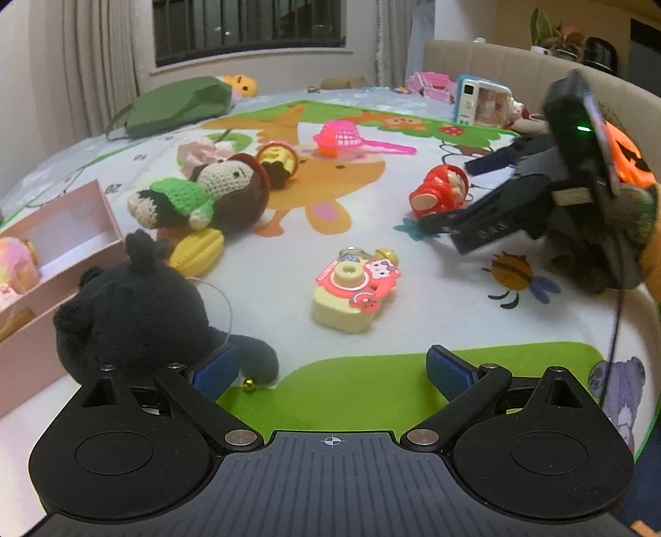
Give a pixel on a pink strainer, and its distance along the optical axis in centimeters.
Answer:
(347, 140), 43.0 centimeters

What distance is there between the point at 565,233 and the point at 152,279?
285mm

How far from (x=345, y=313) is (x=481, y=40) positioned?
1.696 meters

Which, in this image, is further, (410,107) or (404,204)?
(410,107)

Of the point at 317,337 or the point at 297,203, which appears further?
the point at 297,203

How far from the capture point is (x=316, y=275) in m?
0.230

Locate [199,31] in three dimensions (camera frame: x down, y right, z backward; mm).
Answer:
(-1639, -891, -1476)

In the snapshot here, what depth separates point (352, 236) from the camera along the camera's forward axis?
27.0cm

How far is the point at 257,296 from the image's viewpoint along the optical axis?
21.3 cm

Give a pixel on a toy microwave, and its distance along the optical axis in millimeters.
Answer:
(479, 101), 674 millimeters

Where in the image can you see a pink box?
(62, 247)

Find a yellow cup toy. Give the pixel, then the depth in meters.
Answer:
(277, 161), 0.331 meters

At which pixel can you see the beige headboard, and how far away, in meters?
(516, 62), 0.887 meters

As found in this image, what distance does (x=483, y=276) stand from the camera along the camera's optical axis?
22.5 centimetres

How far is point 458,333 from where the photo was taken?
7.12 inches

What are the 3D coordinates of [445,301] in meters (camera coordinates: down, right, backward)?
(0.020, 0.080, -0.205)

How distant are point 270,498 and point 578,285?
28.5 cm

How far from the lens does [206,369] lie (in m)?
0.102

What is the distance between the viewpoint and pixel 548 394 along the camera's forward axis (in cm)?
6.9

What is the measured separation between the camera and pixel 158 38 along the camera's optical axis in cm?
134.1

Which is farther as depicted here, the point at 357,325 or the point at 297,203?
the point at 297,203

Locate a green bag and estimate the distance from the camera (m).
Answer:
(178,103), 0.729 m

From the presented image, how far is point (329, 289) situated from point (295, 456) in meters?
0.134
